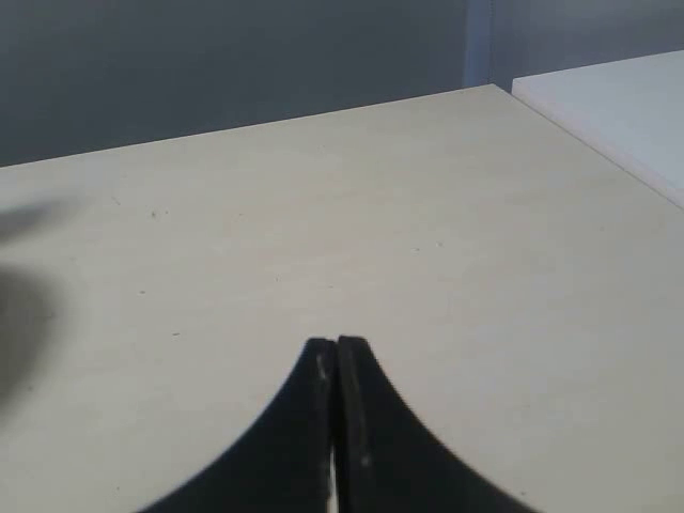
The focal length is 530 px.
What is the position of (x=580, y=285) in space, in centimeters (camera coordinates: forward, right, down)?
(37.4, 17.0, 3.7)

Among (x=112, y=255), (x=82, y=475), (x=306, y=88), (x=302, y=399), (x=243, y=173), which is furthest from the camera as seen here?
(x=306, y=88)

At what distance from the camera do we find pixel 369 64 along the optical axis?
84.3 centimetres

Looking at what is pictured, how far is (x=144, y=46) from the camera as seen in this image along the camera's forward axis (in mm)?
738

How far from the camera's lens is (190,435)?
0.304 meters

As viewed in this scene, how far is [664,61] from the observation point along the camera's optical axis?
697 millimetres

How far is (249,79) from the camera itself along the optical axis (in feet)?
2.622

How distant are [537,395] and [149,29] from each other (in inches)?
26.66

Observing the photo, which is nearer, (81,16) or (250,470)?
(250,470)

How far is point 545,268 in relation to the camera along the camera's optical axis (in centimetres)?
39.2

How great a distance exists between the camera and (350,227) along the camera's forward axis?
0.458 meters

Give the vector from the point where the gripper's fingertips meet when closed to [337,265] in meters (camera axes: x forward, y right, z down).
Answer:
(0.296, -0.002, -0.006)

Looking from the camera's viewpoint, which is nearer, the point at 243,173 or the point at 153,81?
the point at 243,173

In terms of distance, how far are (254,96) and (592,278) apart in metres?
0.588

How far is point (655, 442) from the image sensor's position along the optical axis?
0.907ft

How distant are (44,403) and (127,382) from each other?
5.1 cm

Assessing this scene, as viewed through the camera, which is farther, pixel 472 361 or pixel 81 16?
pixel 81 16

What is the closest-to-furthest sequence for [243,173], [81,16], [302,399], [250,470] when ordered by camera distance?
1. [250,470]
2. [302,399]
3. [243,173]
4. [81,16]

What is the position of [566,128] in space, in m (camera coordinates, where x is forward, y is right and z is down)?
(0.605, 0.259, -0.119)

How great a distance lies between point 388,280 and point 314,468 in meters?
0.331

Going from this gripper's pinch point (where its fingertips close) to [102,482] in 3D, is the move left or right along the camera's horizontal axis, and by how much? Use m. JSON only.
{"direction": "left", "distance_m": 0.127}

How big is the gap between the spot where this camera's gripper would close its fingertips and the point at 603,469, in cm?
21.7

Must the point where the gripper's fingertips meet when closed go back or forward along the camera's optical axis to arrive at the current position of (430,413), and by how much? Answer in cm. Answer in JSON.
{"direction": "forward", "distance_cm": 18.2}

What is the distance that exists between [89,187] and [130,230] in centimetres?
11.4

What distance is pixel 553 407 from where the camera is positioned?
0.298m

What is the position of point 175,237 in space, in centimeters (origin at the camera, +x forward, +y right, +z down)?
(46.8, -14.5, 0.4)

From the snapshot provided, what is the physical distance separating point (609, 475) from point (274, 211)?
331 millimetres
